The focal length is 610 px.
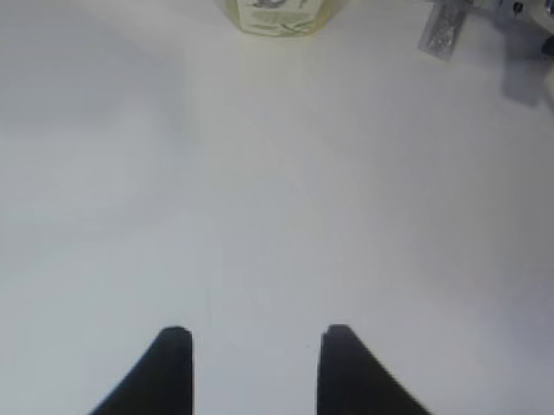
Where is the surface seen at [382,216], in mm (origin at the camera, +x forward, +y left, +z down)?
(367, -62, 5)

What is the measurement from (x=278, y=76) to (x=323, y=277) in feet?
0.40

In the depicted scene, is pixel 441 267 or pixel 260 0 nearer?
pixel 260 0

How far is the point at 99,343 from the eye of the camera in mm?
365

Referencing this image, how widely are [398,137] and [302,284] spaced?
0.10 metres

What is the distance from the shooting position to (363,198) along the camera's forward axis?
0.37m

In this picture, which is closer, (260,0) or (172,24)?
(260,0)

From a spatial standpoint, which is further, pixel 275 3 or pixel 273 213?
pixel 273 213

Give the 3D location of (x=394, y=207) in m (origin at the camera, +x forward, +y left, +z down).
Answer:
(0.367, -0.069, 0.000)

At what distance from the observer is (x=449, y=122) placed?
0.37 metres

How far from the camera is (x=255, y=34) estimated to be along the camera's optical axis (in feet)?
1.18

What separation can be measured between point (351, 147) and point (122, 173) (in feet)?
0.45

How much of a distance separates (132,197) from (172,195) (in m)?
0.02

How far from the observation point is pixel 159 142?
0.36 metres

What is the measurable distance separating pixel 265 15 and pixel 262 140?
76 mm

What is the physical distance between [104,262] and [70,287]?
0.083 ft

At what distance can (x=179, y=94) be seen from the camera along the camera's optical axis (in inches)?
14.17

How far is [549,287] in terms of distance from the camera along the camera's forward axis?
37.2 cm

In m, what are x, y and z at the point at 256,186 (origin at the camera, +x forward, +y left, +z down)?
(0.364, 0.012, -0.013)

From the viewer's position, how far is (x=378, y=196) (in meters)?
0.37

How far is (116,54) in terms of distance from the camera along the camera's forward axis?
14.07 inches
